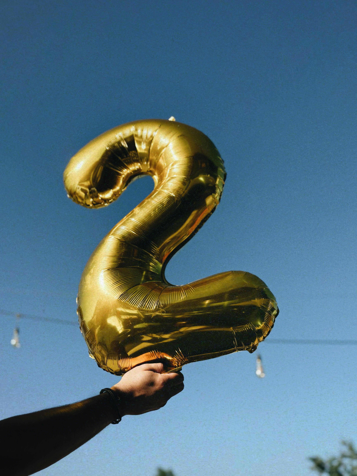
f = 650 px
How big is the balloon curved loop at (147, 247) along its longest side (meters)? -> 0.451 meters
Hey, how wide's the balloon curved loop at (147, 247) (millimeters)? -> 309 millimeters
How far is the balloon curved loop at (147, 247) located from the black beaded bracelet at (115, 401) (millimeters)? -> 310 millimeters
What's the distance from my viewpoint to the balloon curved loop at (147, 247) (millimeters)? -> 1233 millimeters
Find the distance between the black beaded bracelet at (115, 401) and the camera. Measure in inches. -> 41.2 inches
